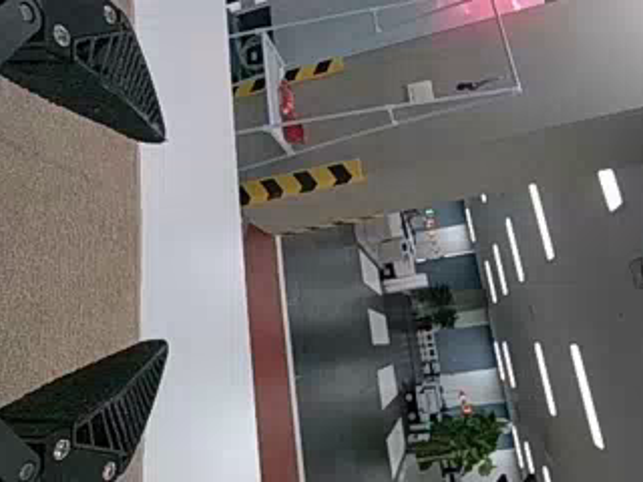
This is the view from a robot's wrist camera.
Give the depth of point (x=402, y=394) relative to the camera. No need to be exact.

28 ft

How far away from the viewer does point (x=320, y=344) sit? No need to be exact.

13 ft

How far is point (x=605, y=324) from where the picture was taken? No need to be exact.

15 ft

